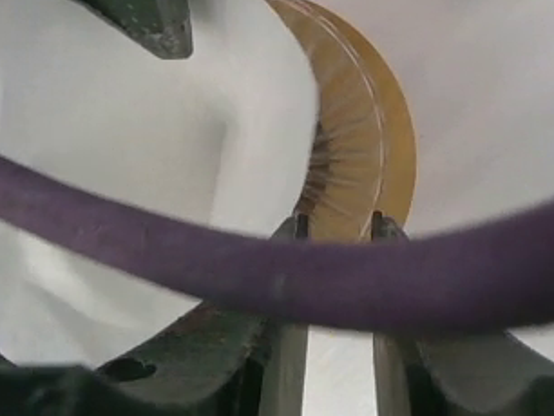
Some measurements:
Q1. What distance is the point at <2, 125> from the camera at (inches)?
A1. 6.8

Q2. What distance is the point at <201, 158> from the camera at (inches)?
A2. 7.6

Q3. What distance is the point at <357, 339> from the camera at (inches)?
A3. 15.0

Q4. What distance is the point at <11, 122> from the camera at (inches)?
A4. 6.9

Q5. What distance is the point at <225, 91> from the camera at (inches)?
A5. 7.4

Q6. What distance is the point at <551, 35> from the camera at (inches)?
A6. 14.3

